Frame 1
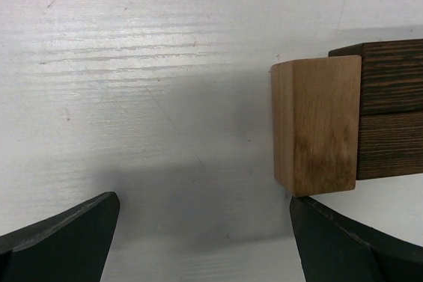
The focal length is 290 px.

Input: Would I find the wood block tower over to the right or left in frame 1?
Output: right
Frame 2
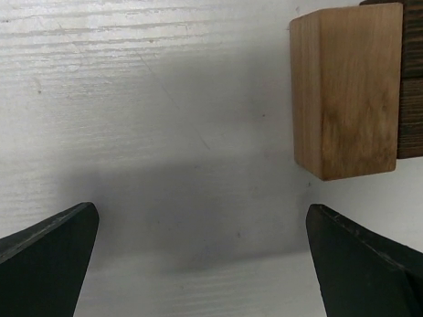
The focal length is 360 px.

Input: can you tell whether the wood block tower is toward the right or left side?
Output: right
